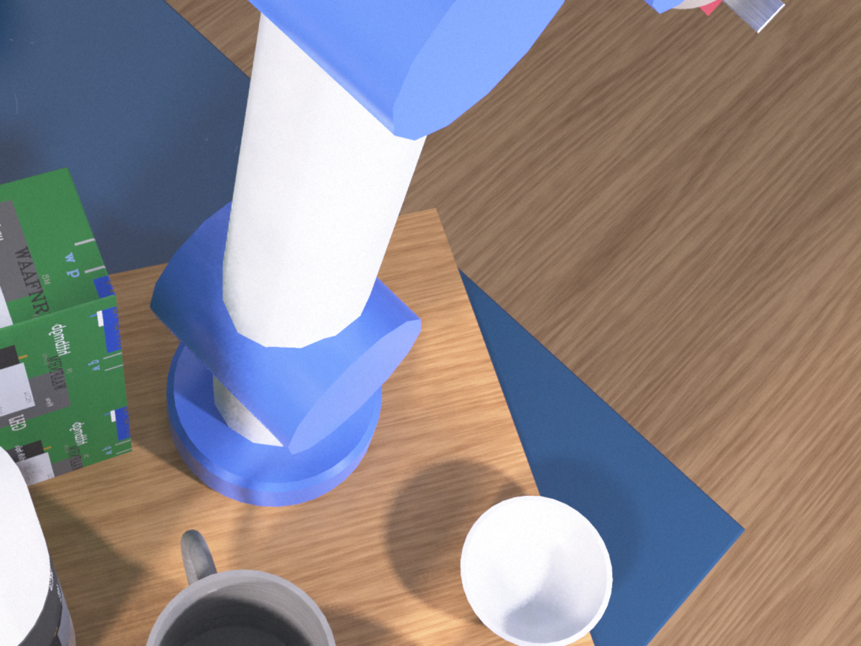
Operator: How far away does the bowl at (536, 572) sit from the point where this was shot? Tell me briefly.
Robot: Roughly 777 millimetres from the viewpoint.
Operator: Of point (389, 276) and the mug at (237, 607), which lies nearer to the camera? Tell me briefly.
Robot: The mug at (237, 607) sits closer.
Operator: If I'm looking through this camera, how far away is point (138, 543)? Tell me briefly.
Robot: Around 750 millimetres.
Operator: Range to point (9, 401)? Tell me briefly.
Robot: Point (9, 401) sits about 643 millimetres away.
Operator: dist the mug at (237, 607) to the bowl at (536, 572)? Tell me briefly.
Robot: It's about 181 millimetres.
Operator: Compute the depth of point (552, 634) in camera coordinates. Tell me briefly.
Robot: The camera is 753 millimetres from point (552, 634).
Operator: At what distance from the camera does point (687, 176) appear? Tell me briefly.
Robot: That's 1785 millimetres.
